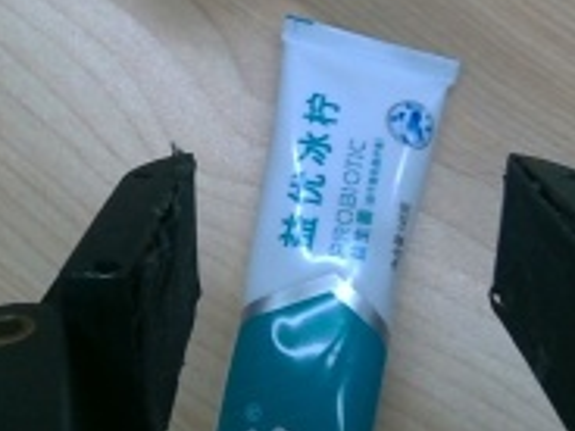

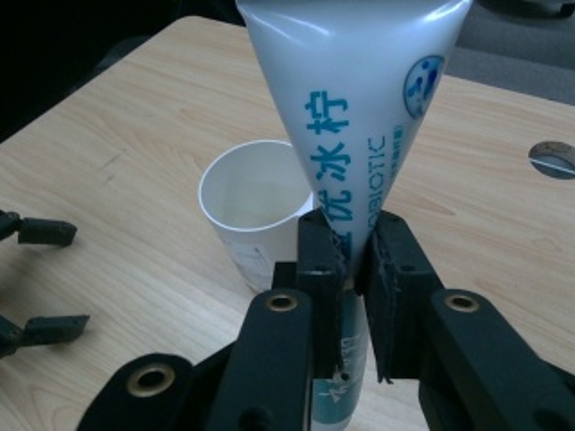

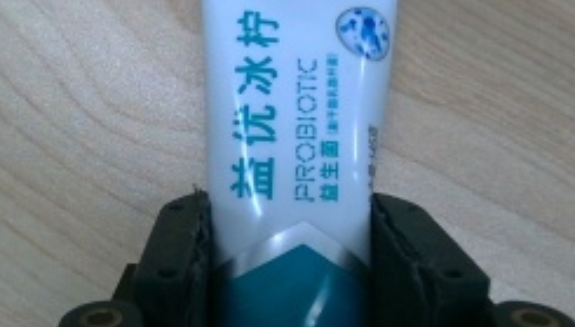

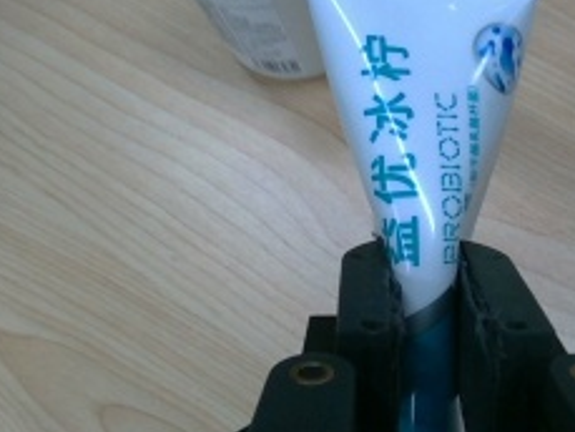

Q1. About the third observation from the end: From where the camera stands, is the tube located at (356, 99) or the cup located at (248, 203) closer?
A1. the tube

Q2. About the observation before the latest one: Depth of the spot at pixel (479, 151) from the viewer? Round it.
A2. 0.12 m

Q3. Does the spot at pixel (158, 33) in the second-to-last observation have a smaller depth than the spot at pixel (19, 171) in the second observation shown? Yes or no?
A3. yes

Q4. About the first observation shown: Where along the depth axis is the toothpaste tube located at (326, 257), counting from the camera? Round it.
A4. 0.15 m

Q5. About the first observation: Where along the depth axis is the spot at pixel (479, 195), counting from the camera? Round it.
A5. 0.17 m

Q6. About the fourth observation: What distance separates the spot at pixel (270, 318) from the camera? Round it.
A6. 0.20 m

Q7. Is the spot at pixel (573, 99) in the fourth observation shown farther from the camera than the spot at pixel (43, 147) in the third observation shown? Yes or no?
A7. yes

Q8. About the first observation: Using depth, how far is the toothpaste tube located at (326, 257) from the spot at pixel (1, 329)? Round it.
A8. 0.09 m

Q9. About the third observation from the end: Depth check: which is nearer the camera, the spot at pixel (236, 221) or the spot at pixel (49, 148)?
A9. the spot at pixel (236, 221)

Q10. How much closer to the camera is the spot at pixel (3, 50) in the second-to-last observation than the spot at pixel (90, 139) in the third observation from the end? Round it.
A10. 0.34 m

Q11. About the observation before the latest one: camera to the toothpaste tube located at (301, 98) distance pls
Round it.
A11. 0.09 m

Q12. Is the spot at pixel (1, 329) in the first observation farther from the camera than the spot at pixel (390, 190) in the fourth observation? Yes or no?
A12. no

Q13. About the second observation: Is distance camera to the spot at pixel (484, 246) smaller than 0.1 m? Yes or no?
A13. no

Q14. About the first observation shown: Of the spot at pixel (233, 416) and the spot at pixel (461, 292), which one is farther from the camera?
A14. the spot at pixel (461, 292)

